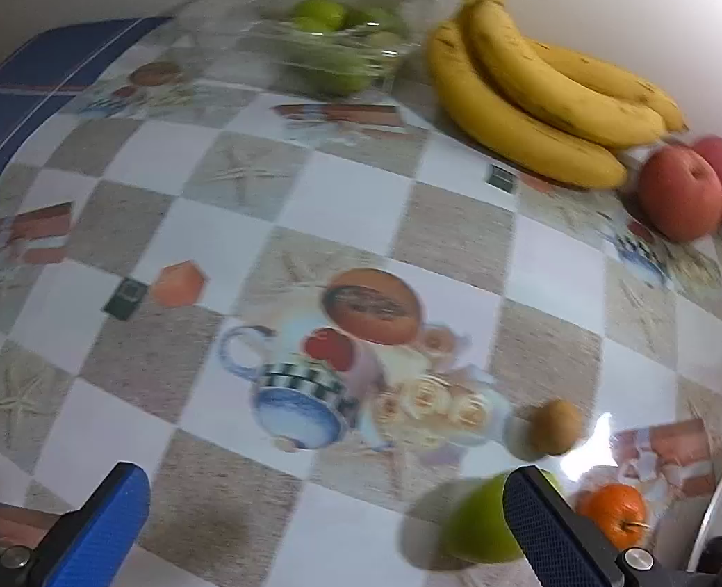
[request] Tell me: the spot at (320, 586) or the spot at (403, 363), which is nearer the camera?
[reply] The spot at (320, 586).
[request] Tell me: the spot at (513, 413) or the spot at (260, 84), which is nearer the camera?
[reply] The spot at (513, 413).
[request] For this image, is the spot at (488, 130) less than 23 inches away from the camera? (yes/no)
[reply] Yes.
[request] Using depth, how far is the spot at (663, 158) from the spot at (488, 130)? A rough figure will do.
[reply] Roughly 5 inches.
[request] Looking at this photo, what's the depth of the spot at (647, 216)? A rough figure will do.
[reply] Roughly 11 inches.
